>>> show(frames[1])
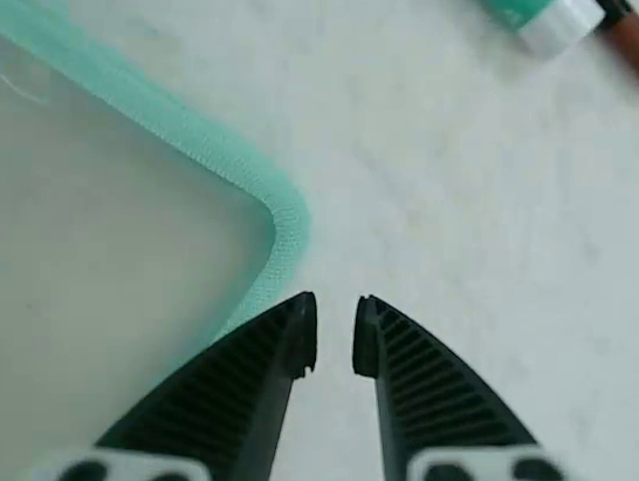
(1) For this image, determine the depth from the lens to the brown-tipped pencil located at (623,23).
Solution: around 14.9 cm
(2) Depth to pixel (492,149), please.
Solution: around 16.7 cm
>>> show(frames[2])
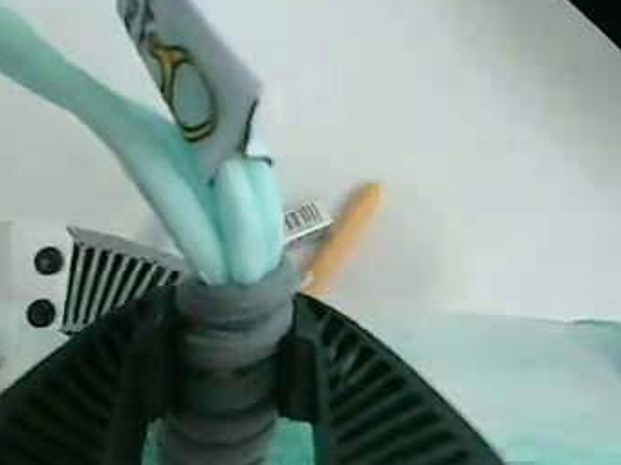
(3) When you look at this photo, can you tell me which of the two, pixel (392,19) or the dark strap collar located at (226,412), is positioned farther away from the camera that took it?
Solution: pixel (392,19)
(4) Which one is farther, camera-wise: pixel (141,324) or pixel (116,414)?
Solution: pixel (141,324)
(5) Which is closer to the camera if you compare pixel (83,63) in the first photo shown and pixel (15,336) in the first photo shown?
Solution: pixel (83,63) in the first photo shown
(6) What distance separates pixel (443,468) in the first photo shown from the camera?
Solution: around 7.5 cm
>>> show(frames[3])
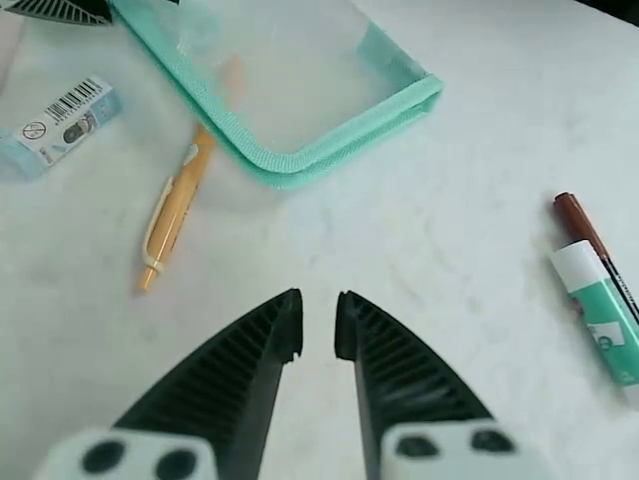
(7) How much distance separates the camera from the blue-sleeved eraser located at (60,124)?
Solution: around 23.6 cm
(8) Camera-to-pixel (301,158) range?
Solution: around 23.0 cm
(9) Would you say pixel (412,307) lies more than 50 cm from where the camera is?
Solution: nope
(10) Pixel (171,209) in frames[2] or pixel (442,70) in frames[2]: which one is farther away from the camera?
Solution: pixel (442,70) in frames[2]
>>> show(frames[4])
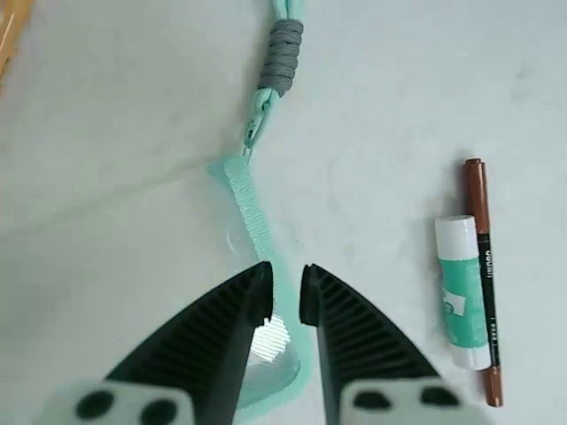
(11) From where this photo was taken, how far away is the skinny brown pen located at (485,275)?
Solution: around 22.3 cm
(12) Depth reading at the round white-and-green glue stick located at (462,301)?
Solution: around 21.7 cm
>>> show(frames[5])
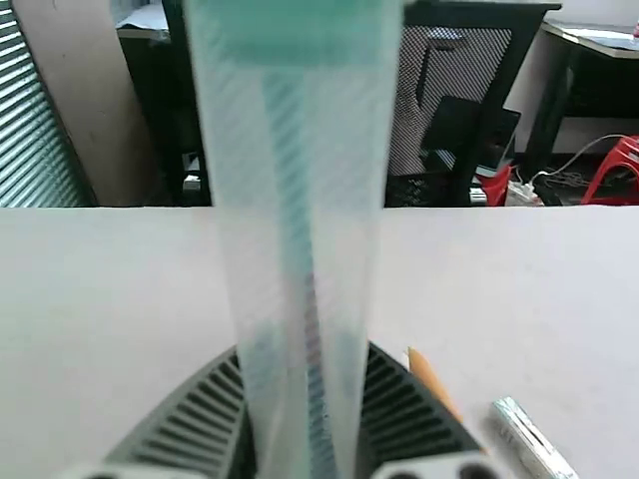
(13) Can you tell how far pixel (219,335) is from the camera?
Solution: around 34.3 cm
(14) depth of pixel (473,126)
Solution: around 66.4 cm
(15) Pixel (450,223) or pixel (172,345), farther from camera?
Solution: pixel (450,223)
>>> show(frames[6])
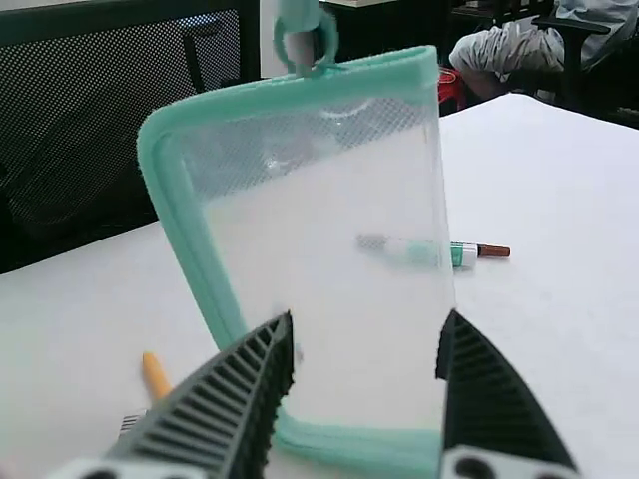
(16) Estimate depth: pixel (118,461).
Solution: around 7.8 cm
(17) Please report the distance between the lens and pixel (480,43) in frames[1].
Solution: around 16.1 cm
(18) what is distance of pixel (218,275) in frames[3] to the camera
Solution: around 22.5 cm
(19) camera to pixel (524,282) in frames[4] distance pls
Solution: around 24.7 cm
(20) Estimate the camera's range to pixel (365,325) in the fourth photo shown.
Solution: around 10.3 cm
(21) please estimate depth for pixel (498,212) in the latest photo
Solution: around 42.6 cm
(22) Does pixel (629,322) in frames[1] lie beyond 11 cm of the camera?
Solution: yep
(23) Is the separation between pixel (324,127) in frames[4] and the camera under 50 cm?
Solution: yep
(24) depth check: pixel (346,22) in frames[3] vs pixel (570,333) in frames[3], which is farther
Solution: pixel (346,22) in frames[3]
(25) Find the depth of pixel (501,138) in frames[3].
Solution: around 28.3 cm
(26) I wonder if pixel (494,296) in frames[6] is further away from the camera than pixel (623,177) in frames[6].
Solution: nope
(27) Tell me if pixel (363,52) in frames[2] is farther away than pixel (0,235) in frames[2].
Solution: yep
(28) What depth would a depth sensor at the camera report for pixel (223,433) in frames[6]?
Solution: around 8.6 cm
